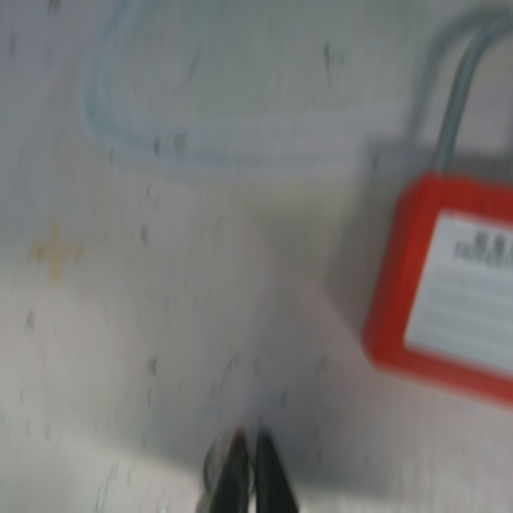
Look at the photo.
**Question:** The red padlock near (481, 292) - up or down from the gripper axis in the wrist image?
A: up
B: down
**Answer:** A

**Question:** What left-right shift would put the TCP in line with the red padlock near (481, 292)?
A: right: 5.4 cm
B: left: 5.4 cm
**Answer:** A

